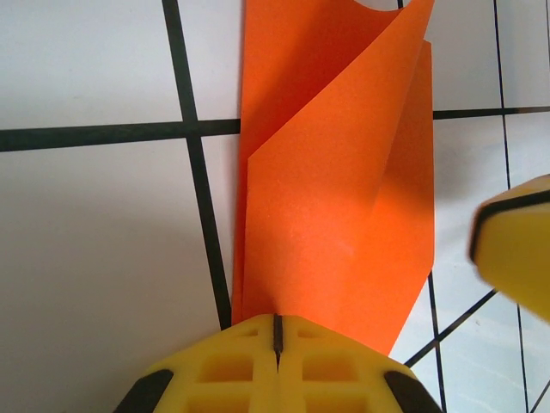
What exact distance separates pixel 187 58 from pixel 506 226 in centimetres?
8.1

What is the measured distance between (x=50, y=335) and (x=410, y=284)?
122 mm

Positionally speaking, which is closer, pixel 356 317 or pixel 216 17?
pixel 216 17

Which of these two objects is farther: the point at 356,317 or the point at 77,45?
the point at 356,317

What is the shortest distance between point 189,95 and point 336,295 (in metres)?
0.071

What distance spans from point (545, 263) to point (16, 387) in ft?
0.332

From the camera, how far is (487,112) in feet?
0.615

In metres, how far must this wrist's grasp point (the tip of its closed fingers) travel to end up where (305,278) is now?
0.017

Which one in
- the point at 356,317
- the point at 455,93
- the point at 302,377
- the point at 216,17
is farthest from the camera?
the point at 455,93

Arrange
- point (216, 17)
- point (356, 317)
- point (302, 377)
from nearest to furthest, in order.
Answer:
point (302, 377) → point (216, 17) → point (356, 317)

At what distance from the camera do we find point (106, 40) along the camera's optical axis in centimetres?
7.1

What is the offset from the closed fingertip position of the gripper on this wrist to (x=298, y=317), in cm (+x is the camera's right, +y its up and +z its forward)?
(0.5, 0.6, -0.5)

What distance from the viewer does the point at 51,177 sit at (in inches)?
2.57

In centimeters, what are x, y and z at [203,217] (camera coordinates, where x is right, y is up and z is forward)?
(-1.7, -0.2, 8.5)

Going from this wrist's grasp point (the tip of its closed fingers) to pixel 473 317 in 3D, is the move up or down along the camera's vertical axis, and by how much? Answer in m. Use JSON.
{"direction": "down", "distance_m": 0.023}

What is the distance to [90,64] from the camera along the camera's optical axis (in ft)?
0.228

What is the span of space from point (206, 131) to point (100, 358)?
0.185 ft

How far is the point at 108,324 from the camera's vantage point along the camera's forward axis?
72 mm

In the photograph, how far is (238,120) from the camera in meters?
0.091

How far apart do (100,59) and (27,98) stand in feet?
0.054

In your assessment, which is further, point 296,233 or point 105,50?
point 296,233

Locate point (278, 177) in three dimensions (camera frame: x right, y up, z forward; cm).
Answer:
(0.1, 0.8, 9.0)

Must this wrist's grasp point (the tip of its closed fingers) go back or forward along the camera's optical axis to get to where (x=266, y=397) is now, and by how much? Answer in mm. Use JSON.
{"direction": "back", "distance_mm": 36}

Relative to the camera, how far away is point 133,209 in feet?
0.245

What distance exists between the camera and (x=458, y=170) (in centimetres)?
16.6

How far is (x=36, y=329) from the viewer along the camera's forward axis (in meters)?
0.064

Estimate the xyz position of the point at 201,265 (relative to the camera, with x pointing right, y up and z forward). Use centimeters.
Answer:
(-1.8, -1.4, 8.4)
